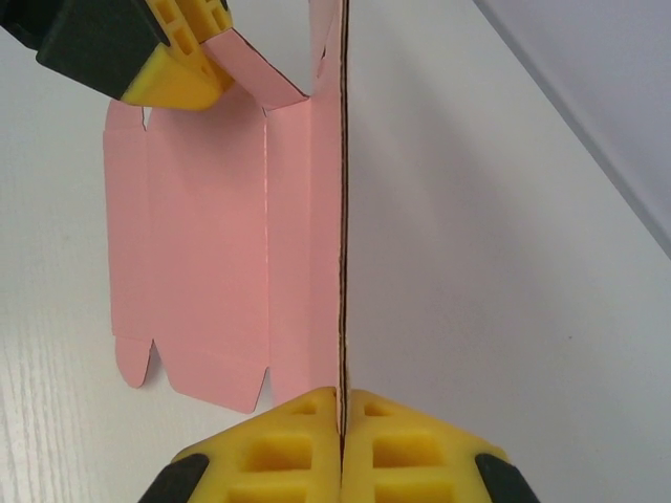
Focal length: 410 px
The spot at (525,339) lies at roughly 364 millimetres from the camera.
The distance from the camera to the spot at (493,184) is 438 millimetres.
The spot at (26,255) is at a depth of 313 millimetres.
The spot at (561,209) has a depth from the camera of 440 millimetres.
